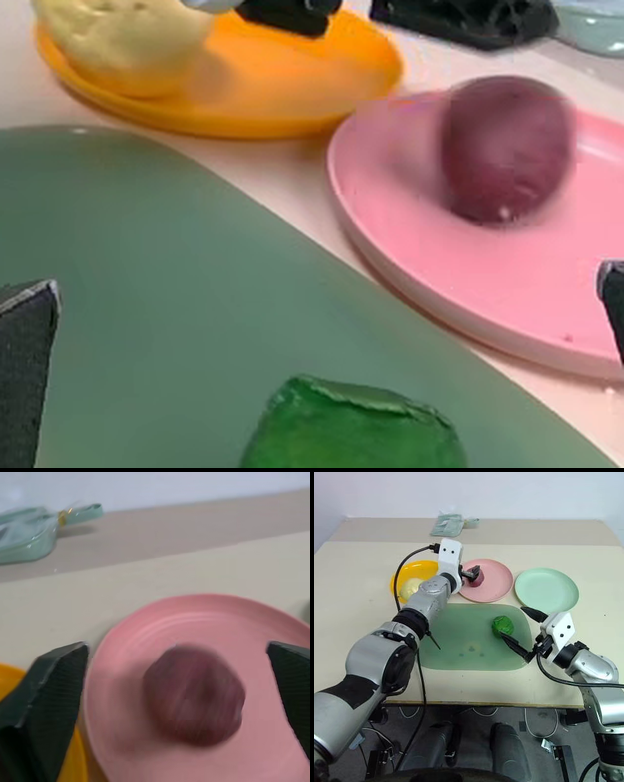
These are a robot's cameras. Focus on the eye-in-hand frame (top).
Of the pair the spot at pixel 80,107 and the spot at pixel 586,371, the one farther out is the spot at pixel 80,107.
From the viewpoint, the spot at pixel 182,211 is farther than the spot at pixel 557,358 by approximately 4.9 cm.
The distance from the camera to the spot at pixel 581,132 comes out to 40.1 cm.
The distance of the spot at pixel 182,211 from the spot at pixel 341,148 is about 7.7 cm.
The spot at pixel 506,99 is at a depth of 31.9 cm.
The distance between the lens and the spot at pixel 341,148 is 34.1 cm.
